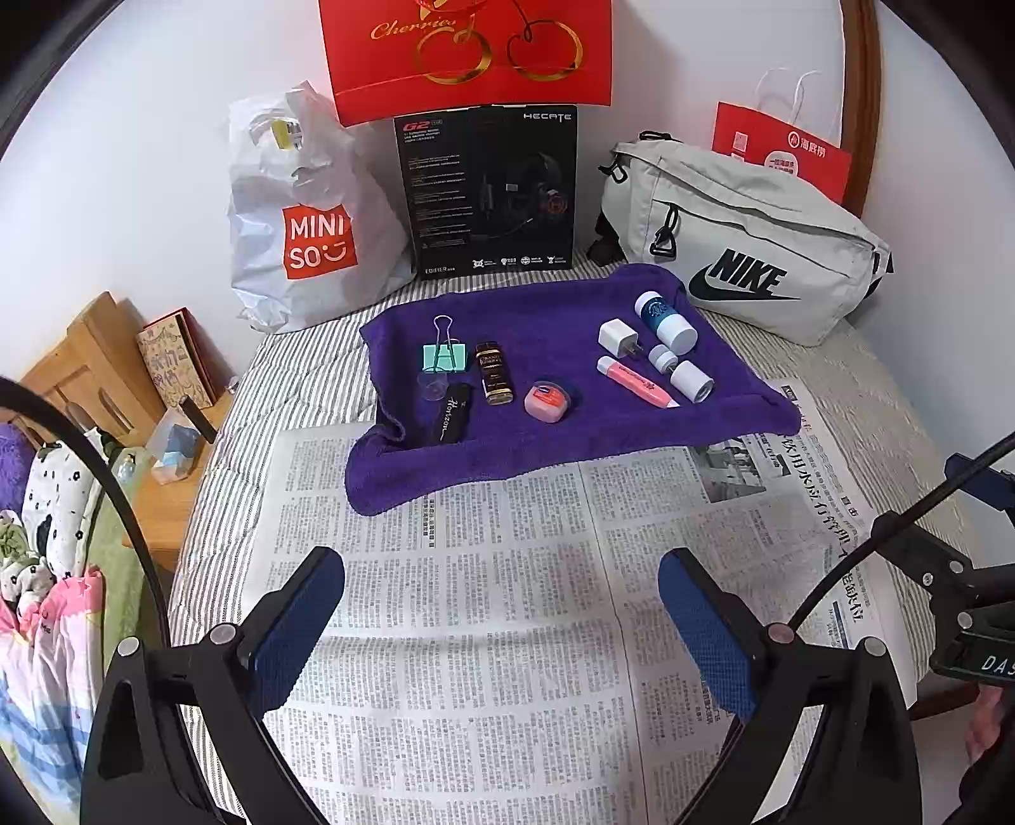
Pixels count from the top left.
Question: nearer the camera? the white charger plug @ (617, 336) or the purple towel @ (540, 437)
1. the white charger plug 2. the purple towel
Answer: 2.

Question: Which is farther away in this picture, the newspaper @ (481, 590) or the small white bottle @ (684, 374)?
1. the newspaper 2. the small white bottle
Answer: 2.

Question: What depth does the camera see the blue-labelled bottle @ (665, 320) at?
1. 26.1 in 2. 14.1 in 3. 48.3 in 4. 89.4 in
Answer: 2.

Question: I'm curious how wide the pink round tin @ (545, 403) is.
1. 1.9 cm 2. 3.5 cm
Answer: 2.

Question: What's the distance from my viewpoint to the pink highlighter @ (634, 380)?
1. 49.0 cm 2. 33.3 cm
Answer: 2.

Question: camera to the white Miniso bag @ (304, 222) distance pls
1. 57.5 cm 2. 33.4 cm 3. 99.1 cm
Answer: 2.

